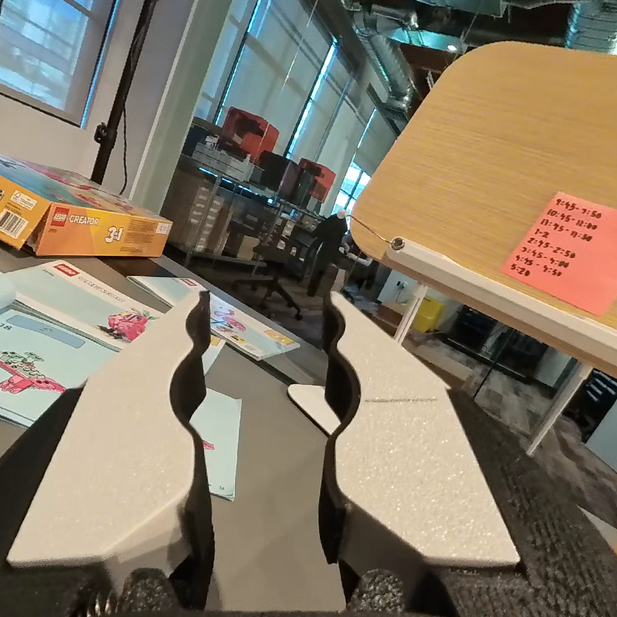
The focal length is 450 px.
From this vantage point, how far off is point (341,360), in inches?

It's 4.1 inches away.

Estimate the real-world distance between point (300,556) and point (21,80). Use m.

roughly 3.615 metres

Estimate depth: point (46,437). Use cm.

It's about 7.7 centimetres away.

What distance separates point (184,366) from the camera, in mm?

Around 98 millimetres.

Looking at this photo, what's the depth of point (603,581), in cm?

The depth is 6.2 centimetres.

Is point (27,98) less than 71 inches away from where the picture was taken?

No.

